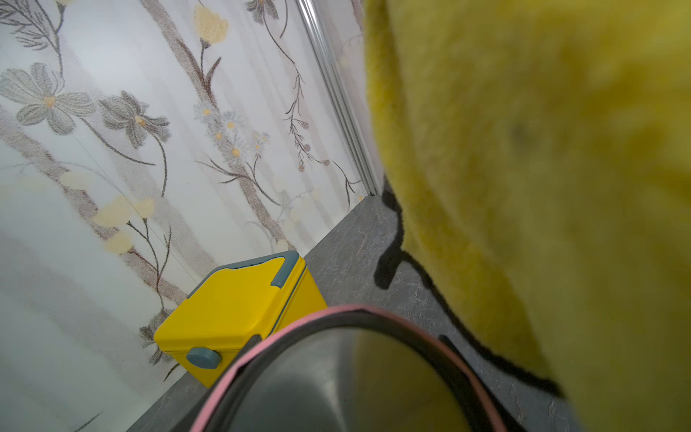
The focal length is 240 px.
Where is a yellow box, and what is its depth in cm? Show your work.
Location: (253, 296)
Opposite edges: (171, 355), (305, 264)
Size in pixels = √((305 − 171)² + (355 − 264)²) = 162 px
True size ≈ 22.7 cm
Distance from the camera = focal length × true size ÷ size in pixels = 240 × 22.7 ÷ 162 = 33.6 cm
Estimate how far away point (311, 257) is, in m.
0.649
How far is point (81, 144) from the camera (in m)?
0.412
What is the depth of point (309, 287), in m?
0.387
